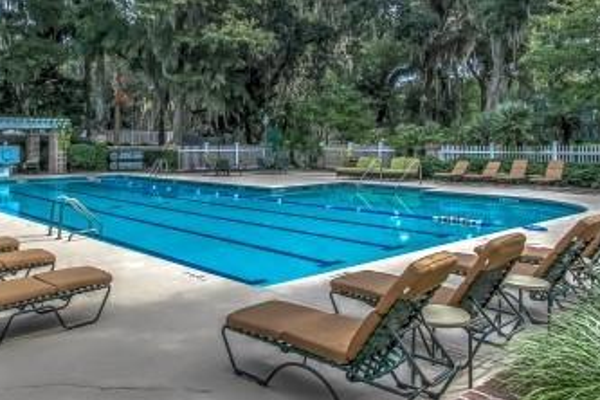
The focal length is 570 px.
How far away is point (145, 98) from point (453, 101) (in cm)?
1650

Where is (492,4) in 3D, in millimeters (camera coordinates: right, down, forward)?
(7792, -7938, 22909)

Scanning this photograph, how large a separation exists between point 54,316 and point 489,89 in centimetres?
2460

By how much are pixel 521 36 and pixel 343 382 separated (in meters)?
23.3

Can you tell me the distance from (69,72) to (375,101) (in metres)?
15.6

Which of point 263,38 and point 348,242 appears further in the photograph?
point 263,38

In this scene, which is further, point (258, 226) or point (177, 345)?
point (258, 226)

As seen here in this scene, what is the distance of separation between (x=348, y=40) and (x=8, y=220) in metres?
19.5

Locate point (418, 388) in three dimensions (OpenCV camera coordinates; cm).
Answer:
(64, 101, 314)

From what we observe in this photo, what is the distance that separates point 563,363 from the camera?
2355 mm

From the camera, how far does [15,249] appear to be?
5896 mm

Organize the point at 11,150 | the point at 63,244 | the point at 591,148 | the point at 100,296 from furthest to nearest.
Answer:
the point at 11,150 > the point at 591,148 > the point at 63,244 > the point at 100,296

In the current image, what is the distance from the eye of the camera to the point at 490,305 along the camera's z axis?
16.3 ft

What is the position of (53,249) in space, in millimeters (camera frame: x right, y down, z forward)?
(-3237, 641, 7413)

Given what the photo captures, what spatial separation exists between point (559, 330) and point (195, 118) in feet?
89.2

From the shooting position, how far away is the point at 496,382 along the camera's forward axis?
2.51 meters

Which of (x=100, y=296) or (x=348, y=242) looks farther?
(x=348, y=242)

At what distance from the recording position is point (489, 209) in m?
13.0

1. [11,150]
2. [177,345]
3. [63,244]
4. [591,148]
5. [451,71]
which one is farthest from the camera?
[451,71]

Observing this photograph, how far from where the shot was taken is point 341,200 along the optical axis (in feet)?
47.6

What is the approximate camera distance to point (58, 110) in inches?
1113

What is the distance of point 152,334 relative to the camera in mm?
4117

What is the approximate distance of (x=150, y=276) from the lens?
19.1 feet
